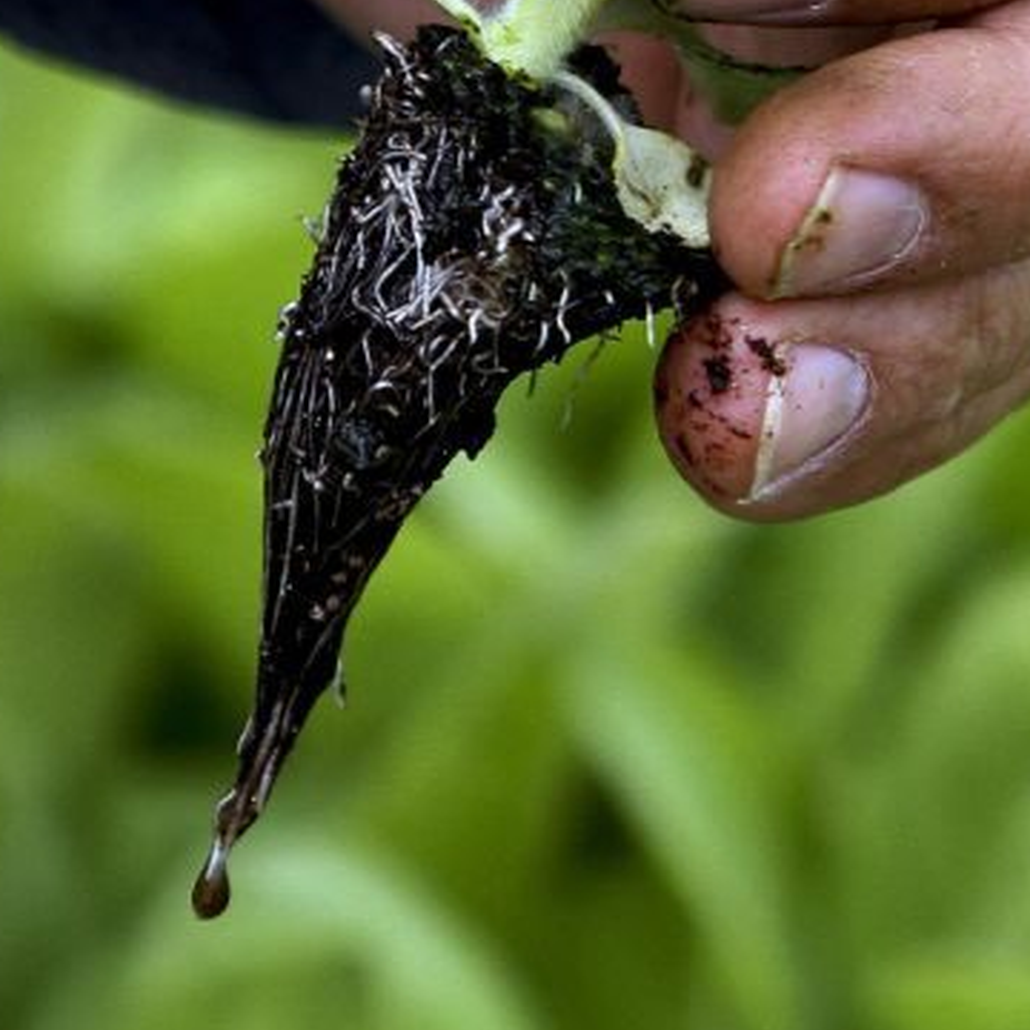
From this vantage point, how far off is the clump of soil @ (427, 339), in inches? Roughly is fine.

about 15 in

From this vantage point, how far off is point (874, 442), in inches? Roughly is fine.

about 16 in

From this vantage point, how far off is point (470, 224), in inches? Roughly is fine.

about 15 in

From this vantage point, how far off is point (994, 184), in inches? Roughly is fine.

about 15 in

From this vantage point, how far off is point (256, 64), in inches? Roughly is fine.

about 20 in

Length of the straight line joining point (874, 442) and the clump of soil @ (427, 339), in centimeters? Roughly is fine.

about 4 cm

